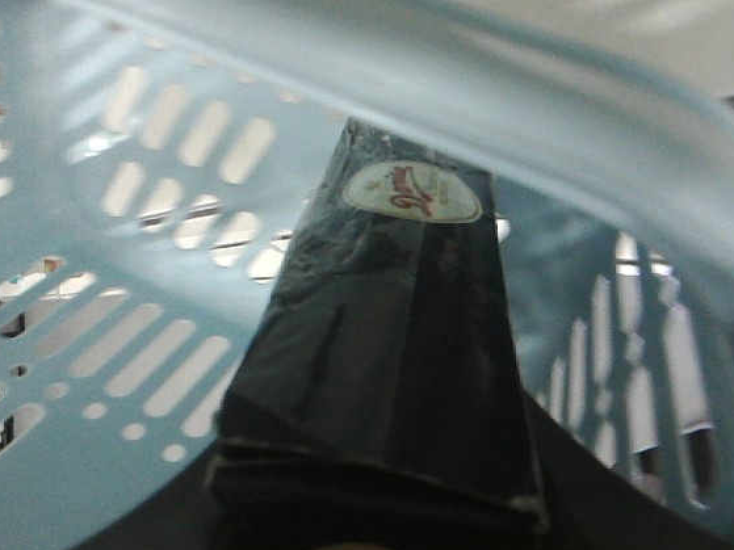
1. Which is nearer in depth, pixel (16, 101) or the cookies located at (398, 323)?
cookies located at (398, 323)
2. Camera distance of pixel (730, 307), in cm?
8.1
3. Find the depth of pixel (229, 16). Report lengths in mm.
78
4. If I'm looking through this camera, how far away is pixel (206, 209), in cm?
28.3
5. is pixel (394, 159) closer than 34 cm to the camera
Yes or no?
Yes.
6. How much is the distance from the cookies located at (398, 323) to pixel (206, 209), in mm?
206
